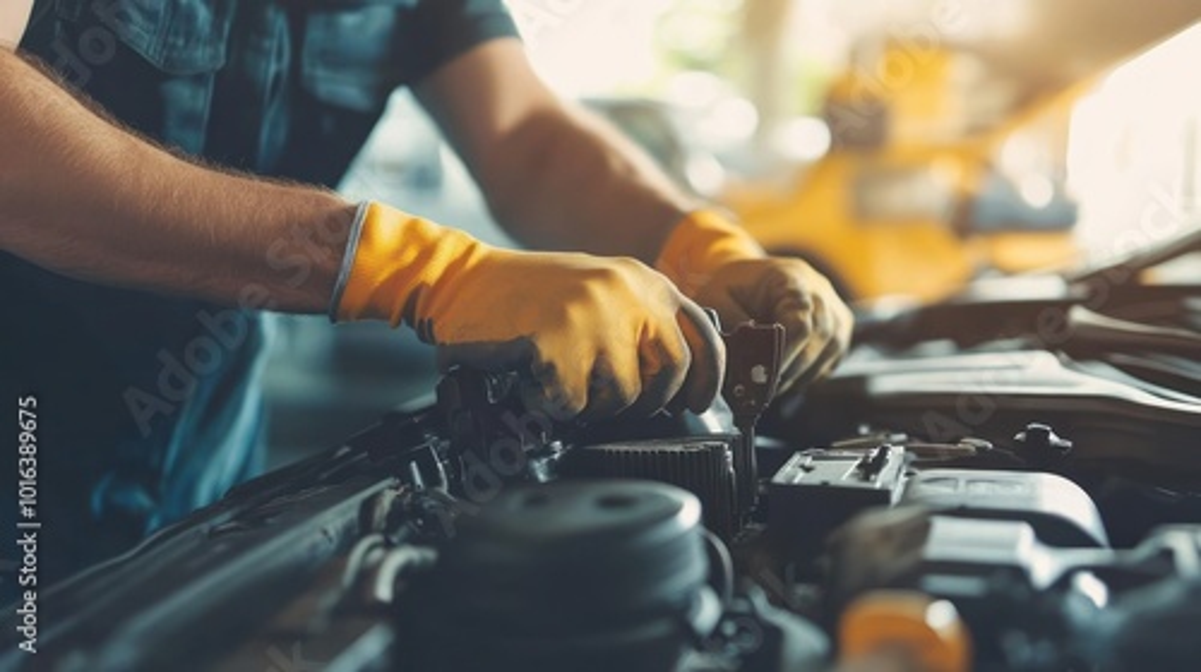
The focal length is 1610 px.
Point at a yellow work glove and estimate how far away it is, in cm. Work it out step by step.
Pixel: (534, 315)
Edges: (347, 258), (721, 373)
Size in pixels = √((721 - 347)² + (373 - 258)²) = 391 px
True size ≈ 19.0 cm
Distance from the camera = focal length · true size / size in pixels = 1610 · 19.0 / 391 = 78.2 cm
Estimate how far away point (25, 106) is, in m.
0.791
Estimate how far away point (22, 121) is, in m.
0.787
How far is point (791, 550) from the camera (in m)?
0.734
